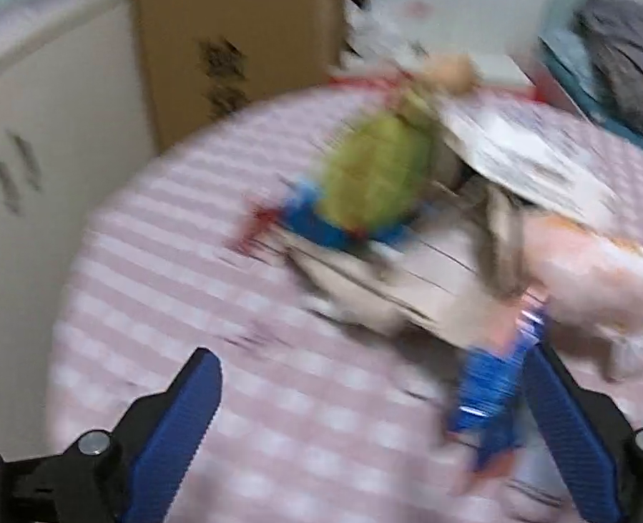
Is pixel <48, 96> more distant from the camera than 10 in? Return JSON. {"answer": true}
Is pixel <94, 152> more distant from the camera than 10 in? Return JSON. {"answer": true}
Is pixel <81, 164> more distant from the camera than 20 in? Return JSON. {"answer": true}
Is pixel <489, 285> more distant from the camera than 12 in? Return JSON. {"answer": false}
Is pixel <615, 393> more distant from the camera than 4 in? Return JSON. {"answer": true}
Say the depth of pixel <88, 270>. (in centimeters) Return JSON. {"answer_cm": 27.5}
